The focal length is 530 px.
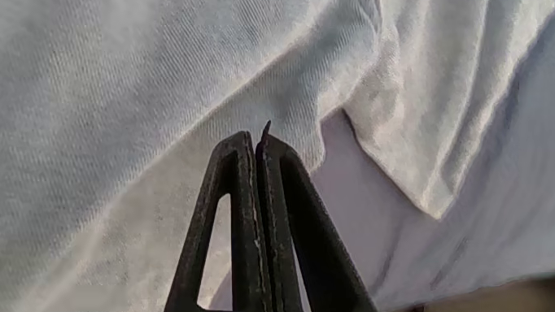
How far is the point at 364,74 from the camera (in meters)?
0.295

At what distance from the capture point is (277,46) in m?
0.248

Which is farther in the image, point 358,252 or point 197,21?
point 358,252

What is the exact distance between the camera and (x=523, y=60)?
18.85 inches

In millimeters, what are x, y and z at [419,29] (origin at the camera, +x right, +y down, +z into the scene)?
(90, -82, 359)

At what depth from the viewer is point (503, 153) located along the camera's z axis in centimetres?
50.4

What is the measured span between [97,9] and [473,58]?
0.295 metres

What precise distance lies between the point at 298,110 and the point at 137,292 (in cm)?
11.7

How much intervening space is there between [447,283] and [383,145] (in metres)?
0.255

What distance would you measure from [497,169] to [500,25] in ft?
0.478

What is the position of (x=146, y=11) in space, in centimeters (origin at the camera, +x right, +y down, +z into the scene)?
(-5.3, -5.9, 21.1)

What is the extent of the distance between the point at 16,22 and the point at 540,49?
1.474 ft

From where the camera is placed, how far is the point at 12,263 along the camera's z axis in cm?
18.8

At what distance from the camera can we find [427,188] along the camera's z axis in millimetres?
431

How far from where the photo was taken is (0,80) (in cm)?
17.7

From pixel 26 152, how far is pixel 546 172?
57.0 cm

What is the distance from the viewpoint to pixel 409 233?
1.513 ft

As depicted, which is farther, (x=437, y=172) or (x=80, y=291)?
(x=437, y=172)

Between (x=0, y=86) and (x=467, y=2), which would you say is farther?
(x=467, y=2)

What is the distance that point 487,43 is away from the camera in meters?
0.423

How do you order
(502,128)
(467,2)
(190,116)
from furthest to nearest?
(502,128)
(467,2)
(190,116)

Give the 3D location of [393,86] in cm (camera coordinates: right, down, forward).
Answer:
(6.8, -4.2, 33.1)

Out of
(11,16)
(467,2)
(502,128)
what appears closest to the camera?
(11,16)
